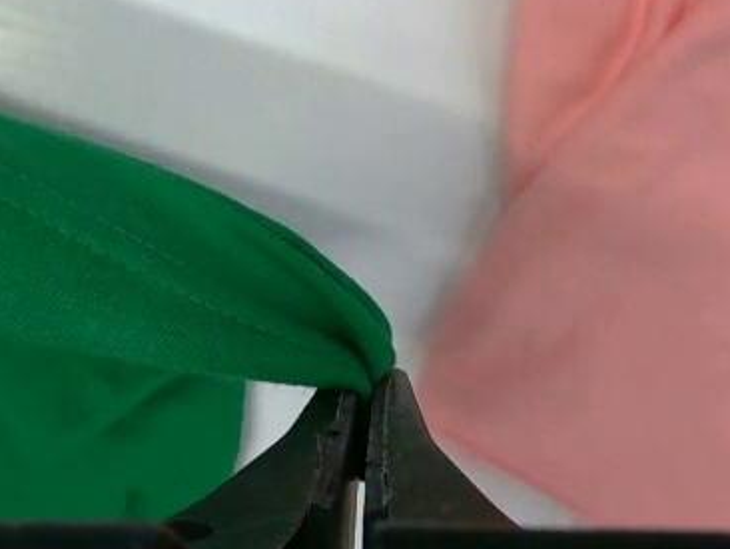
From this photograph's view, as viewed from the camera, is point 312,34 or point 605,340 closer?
point 312,34

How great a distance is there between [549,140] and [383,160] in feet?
0.16

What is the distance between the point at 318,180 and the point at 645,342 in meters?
0.12

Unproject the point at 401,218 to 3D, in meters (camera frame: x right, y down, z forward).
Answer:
(0.011, -0.016, 0.232)

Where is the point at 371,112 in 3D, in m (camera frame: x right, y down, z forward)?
(0.002, -0.046, 0.224)

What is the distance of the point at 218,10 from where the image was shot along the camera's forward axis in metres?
0.21

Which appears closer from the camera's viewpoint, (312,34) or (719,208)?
(312,34)

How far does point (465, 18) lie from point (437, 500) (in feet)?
0.57

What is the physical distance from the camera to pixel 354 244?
9.07 inches

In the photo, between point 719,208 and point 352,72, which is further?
point 719,208

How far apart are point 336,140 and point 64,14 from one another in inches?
3.00

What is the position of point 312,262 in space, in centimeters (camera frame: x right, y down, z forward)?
(-1.0, -0.2, 15.6)

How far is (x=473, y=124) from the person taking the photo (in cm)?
23.2

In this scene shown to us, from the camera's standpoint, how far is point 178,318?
0.16 meters

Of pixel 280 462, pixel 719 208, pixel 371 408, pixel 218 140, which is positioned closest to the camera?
pixel 280 462

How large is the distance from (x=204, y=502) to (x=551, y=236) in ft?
0.54

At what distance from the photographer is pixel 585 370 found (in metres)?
0.24

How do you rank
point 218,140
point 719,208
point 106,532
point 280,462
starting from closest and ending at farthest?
point 106,532 → point 280,462 → point 218,140 → point 719,208

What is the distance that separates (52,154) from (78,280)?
2.5 centimetres

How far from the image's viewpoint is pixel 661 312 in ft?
0.82

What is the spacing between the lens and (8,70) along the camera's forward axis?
200 millimetres

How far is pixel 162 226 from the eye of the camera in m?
0.15

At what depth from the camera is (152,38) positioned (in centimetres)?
20.6
